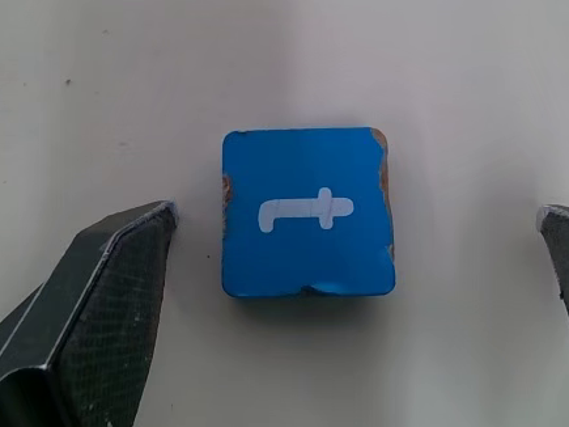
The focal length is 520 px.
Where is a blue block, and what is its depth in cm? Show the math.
Pixel: (305, 191)
Opposite edges: (224, 213), (390, 211)
Size in pixels = √((390 - 224)² + (213 - 211)²) = 166 px
Real size ≈ 3.0 cm
Distance = focal length · real size / size in pixels = 520 · 3.0 / 166 = 9.4 cm
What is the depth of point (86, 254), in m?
0.073
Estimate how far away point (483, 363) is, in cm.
10.0
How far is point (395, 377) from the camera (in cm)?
9.9
